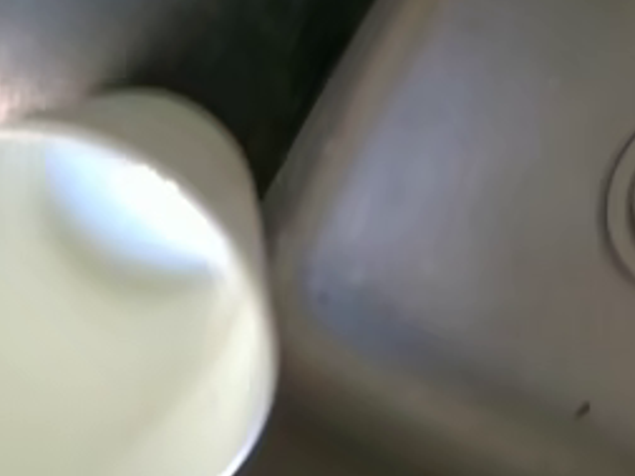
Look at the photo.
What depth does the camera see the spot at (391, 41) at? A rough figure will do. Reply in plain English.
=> Close to 188 mm.
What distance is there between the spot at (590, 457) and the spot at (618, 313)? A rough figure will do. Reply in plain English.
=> roughly 47 mm
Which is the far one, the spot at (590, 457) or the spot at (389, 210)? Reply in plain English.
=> Looks like the spot at (590, 457).
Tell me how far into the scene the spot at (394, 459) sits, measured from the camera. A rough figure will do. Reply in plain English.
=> It's 238 mm away.
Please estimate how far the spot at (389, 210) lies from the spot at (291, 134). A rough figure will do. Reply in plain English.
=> About 31 mm, straight-line.
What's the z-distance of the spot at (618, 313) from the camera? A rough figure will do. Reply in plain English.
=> 219 mm or so.
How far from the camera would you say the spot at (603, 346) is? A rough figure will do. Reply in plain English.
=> Somewhere near 224 mm.
